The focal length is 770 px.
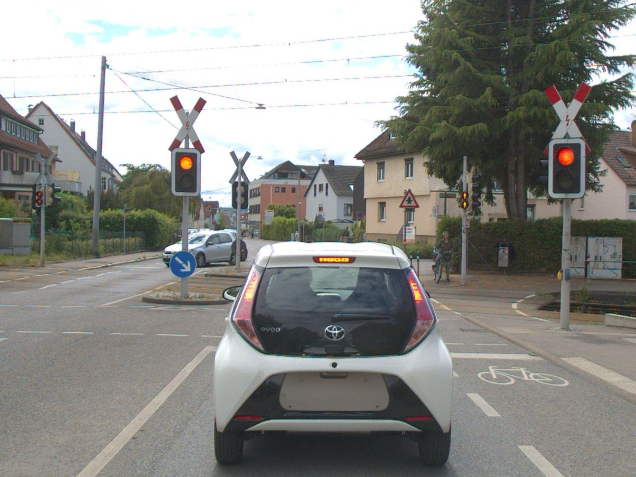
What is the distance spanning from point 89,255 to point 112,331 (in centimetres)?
2928

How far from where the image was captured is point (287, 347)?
4980 millimetres

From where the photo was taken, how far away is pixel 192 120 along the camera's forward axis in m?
17.2

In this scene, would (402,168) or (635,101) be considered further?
(402,168)

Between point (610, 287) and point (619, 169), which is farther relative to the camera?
point (619, 169)

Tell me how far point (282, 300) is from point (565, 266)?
76.5 ft

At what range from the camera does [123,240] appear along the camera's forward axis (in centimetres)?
4751

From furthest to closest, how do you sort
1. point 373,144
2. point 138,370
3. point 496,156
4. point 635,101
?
point 373,144, point 496,156, point 635,101, point 138,370

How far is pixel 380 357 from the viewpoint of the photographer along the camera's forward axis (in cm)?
493

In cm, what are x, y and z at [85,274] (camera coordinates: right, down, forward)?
(-829, 121, 2748)

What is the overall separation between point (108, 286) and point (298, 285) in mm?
18193

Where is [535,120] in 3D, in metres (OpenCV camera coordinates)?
(7.14, -3.68, 24.97)

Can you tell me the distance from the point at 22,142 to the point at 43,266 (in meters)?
33.4

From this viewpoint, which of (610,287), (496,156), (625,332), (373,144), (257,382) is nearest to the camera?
(257,382)

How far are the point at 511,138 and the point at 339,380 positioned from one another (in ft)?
80.5

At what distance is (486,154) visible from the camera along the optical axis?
1156 inches

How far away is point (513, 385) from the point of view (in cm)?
811

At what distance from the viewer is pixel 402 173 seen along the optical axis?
53407mm

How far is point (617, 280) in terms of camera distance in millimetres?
25728

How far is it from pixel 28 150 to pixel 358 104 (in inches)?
1716

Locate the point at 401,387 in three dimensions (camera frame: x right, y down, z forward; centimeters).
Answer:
(54, 90, 489)

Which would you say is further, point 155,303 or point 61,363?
point 155,303

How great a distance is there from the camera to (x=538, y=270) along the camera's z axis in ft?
90.3
